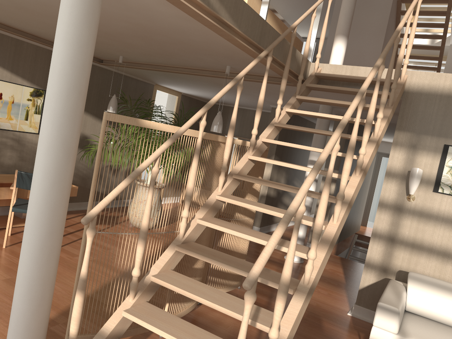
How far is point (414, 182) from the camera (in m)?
3.930
